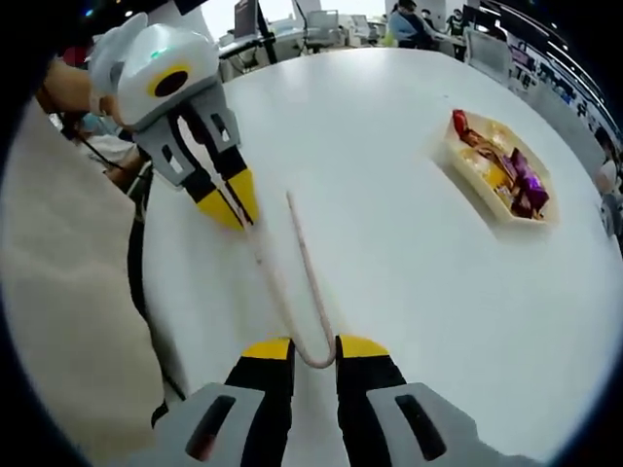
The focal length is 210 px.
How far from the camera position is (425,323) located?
5.34 inches

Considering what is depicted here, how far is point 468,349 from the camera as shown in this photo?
11.7 centimetres

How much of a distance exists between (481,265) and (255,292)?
0.683 feet

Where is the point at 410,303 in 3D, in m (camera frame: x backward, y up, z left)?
(-0.145, -0.049, -0.075)

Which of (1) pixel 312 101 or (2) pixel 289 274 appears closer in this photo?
(2) pixel 289 274

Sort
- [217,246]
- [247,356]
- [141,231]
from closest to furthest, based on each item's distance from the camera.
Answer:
[247,356]
[217,246]
[141,231]

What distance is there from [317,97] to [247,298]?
0.339 metres

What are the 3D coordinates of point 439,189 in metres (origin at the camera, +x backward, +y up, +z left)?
(-0.186, 0.055, -0.133)

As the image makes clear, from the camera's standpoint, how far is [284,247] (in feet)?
0.597

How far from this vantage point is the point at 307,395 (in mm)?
125

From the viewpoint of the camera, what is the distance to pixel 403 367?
0.124 meters

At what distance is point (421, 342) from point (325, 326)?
0.254ft

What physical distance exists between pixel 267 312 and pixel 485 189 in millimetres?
243

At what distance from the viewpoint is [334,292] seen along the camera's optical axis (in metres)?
0.158

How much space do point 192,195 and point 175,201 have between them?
141mm

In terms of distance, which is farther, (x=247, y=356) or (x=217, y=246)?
(x=217, y=246)

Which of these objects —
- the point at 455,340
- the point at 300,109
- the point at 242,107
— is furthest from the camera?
the point at 242,107

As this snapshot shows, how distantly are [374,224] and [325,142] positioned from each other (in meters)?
0.130

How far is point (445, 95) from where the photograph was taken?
28.4cm

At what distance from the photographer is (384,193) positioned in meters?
0.192

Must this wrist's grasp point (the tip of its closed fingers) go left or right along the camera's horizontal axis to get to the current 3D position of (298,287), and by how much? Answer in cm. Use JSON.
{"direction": "left", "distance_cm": 2.5}

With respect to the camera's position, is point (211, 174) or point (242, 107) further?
point (242, 107)

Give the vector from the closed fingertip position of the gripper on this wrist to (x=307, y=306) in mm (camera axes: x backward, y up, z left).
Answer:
(-29, 3, 17)

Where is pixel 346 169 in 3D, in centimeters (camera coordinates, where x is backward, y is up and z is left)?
(-21.3, 7.7, -3.4)

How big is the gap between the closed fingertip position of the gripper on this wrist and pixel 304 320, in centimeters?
3.2

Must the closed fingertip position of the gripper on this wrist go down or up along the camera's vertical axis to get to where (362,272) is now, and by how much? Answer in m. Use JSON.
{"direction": "up", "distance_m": 0.030}

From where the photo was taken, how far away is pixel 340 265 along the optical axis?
0.168 metres
